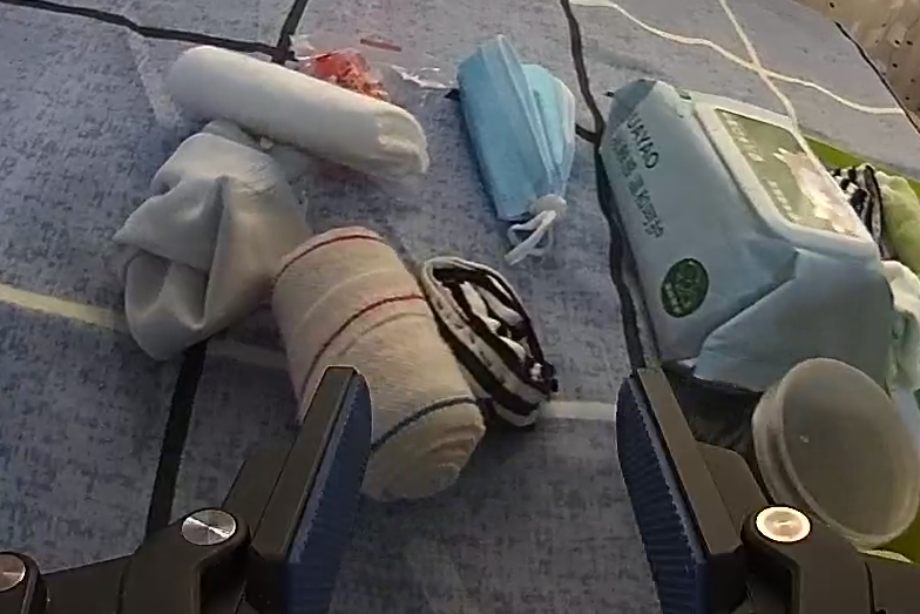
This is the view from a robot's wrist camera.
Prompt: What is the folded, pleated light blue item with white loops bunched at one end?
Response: It is a disposable face mask.

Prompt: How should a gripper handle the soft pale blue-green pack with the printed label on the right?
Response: Grip it gently around its sides so that the soft packaging isn't crushed or torn.

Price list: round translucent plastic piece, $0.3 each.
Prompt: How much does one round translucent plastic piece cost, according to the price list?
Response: It costs $0.3.

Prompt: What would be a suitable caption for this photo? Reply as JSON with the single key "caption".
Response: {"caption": "A gripper over soft household items on a blue-grey patterned cloth"}

Prompt: the beige rolled sock at <380, 356> vs the blue face mask at <516, 133>, which is further away
Tell me briefly.
Response: The blue face mask is further.

